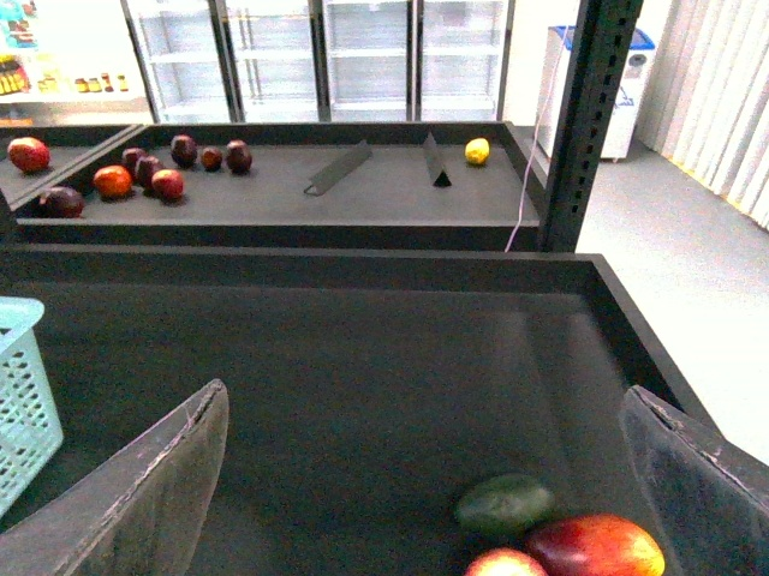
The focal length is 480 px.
viewer distance to the pale turquoise slotted plastic basket at [23, 396]:
19.8 in.
the dark green oval fruit at [504, 504] end-to-end length:
3.7 in.
distance between the pale turquoise slotted plastic basket at [23, 396] and the dark green oval fruit at [504, 504]:
20.2 in.
